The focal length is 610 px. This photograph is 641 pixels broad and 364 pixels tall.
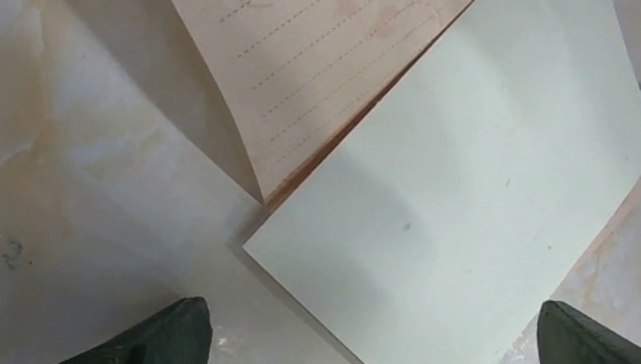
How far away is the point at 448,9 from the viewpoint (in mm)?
181

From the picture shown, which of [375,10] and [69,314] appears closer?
[69,314]

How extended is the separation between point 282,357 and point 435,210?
0.214 feet

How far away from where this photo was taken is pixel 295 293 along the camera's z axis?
0.168 meters

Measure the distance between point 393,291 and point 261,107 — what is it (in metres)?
0.071

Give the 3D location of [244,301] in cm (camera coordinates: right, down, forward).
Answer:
(-2.0, 3.2, 16.1)

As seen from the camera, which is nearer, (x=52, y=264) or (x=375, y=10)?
(x=52, y=264)

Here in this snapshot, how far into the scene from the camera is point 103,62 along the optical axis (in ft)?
0.449

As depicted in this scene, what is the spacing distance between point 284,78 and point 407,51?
0.130 ft

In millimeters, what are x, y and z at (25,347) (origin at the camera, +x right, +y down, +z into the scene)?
(-65, 37, 136)

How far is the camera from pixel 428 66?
0.591 feet

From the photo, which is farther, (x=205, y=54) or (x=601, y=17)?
(x=601, y=17)

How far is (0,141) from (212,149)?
4.5 centimetres

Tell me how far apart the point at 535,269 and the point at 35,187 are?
0.545 feet

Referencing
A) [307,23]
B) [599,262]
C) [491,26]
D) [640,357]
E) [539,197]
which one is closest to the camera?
[640,357]

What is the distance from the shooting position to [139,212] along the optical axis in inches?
5.69

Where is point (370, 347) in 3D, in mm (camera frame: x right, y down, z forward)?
(16, 51, 184)

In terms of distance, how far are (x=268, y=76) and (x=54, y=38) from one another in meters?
0.048

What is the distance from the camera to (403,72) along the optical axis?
176 mm

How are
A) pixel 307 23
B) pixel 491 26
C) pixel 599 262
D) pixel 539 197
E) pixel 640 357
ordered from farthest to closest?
1. pixel 599 262
2. pixel 539 197
3. pixel 491 26
4. pixel 307 23
5. pixel 640 357

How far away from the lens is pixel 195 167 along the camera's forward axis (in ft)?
0.491

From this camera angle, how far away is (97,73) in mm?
136

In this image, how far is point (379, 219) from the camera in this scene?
7.04 inches
